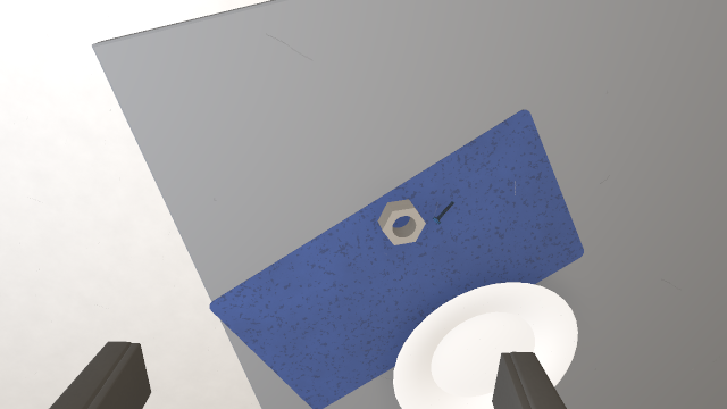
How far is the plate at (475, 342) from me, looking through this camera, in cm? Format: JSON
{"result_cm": 56.4}

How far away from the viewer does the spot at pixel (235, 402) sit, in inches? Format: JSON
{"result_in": 64.3}

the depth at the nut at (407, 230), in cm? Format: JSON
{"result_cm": 46.8}

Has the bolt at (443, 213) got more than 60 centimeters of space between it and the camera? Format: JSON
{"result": false}

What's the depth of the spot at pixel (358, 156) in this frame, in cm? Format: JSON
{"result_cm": 43.4}

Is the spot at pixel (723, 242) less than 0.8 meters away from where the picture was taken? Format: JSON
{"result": true}

